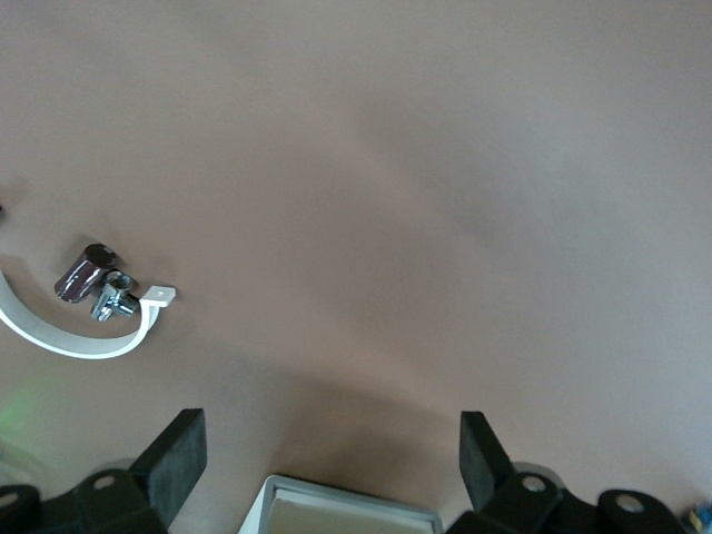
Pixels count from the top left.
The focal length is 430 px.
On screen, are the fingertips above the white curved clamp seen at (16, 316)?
No.

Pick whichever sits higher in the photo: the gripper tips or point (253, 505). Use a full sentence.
In the photo, the gripper tips appear higher than point (253, 505).

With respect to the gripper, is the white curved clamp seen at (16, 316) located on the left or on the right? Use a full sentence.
To reach the white curved clamp seen at (16, 316), the hand has to go left.

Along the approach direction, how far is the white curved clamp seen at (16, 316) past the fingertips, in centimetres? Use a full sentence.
The forward offset of the white curved clamp seen at (16, 316) from the gripper's fingertips along the approach axis is 27.9 cm.

